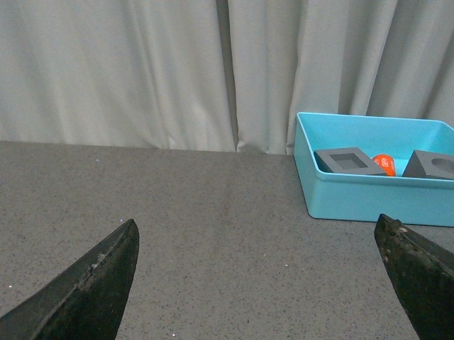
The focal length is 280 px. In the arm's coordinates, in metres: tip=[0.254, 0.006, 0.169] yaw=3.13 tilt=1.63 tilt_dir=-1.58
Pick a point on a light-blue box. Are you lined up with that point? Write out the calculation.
Light-blue box: at (369, 198)
Spot straight below the gripper: below the picture
Offset right in the picture: about 0.224 m
Offset up in the picture: about 0.304 m
Picture right, in the arm's axes = (cos(yaw), sin(yaw)) = (cos(3.13), sin(3.13)) = (-1.000, 0.012)
Picture up, in the arm's axes = (-sin(yaw), cos(yaw)) = (-0.012, -1.000)
Move = offset right * picture right + offset up * picture up = 0.224 * (-1.000, 0.012) + 0.304 * (-0.012, -1.000) = (-0.228, -0.301) m
Goal = tip + move = (0.254, 0.006) + (-0.228, -0.301) = (0.026, -0.295) m
Length of the move = sqrt((-0.228)^2 + (-0.301)^2) = 0.378 m
Lined up (within 0.02 m)? 0.378 >= 0.02, so no
